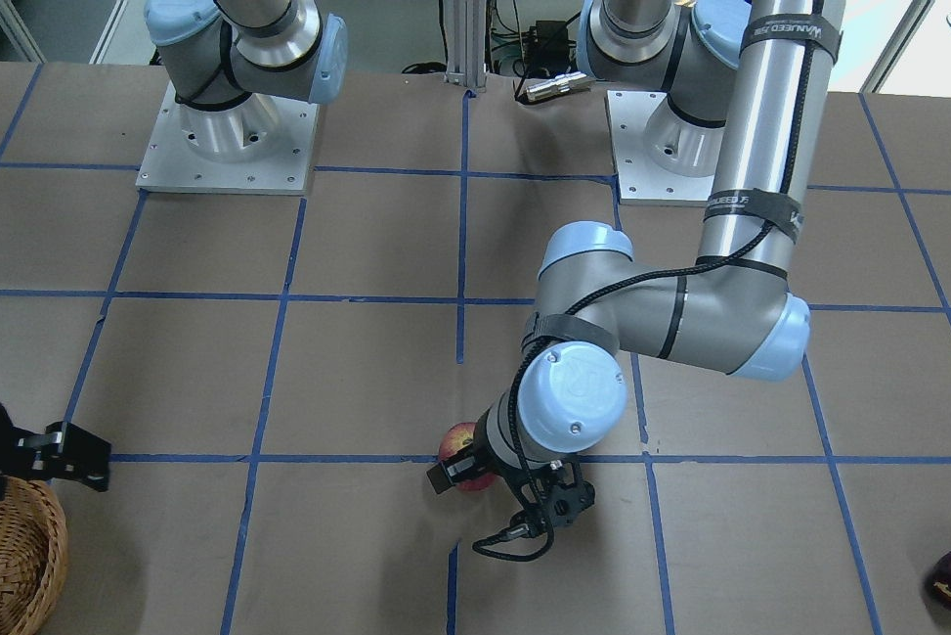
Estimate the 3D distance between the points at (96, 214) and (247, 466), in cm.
49.8
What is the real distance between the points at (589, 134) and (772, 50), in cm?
62.4
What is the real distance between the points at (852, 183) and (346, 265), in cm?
82.9
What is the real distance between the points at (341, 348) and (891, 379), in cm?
76.1
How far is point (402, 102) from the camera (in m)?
1.17
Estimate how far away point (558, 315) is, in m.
0.54
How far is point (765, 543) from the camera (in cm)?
82.1
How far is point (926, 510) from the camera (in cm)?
85.3
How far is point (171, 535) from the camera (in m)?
0.79
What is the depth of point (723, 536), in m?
0.82
